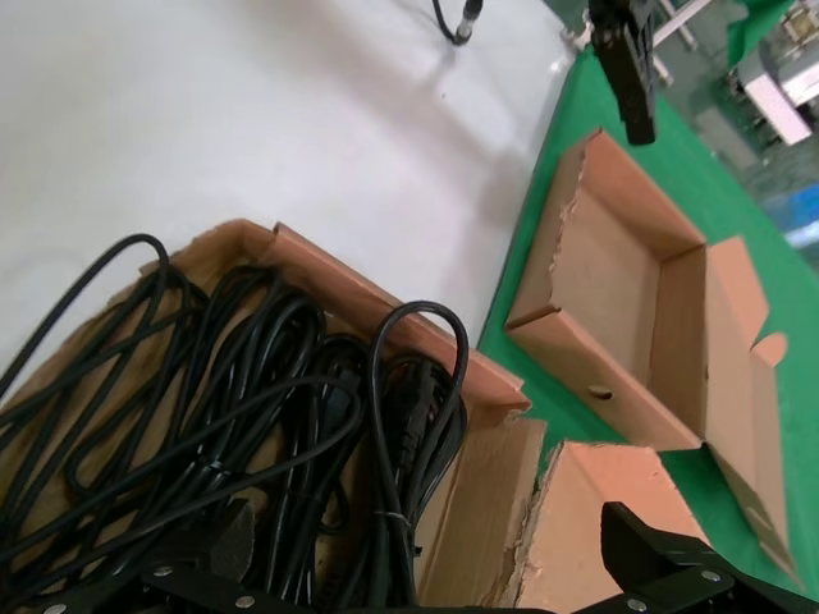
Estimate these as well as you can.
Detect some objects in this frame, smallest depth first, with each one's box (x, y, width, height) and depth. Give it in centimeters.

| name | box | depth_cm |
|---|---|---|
| black power cable | [0, 235, 468, 378] | 23.7 |
| cardboard box | [6, 220, 539, 386] | 28.6 |
| cardboard box | [517, 443, 191, 170] | 29.5 |
| cardboard box | [507, 132, 286, 441] | 49.3 |

